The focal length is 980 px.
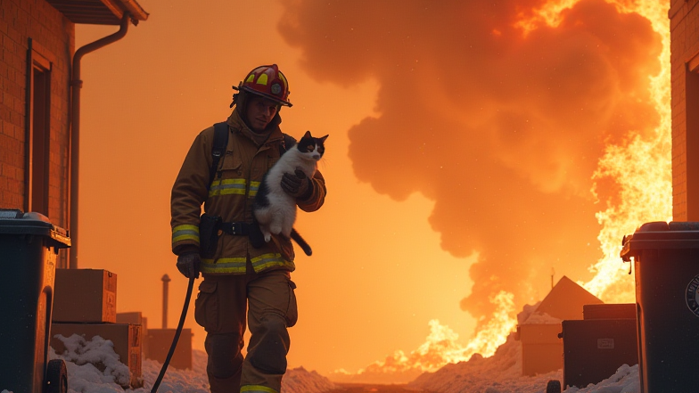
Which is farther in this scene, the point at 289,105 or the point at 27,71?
the point at 27,71

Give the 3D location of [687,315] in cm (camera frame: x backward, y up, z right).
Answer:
(-513, -63, 177)

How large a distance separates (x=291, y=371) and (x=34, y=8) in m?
7.40

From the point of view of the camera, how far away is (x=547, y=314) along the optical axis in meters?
14.0

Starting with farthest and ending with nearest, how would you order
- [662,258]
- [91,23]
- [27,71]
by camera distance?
[91,23] > [27,71] > [662,258]

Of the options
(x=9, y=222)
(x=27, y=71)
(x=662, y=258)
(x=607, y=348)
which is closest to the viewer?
(x=662, y=258)

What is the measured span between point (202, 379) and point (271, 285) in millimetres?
6430

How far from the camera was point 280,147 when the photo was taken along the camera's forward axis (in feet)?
22.2

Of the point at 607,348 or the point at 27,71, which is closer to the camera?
the point at 607,348

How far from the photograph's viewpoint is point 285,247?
652 centimetres

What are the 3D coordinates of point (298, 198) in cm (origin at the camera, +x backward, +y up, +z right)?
(-643, -1, -34)

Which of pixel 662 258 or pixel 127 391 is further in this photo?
pixel 127 391

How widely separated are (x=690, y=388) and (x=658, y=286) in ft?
1.82

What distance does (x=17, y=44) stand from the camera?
9.51 m

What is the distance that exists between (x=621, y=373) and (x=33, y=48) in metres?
6.58

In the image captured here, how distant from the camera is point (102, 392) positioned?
740 centimetres

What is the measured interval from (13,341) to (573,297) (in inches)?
378

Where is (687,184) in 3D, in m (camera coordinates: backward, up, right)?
(-10.28, 0.13, 3.54)

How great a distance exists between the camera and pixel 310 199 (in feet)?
21.5

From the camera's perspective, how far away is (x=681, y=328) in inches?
202

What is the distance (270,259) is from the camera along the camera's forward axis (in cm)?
635

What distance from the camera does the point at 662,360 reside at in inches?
202

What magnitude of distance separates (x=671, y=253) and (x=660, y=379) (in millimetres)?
663
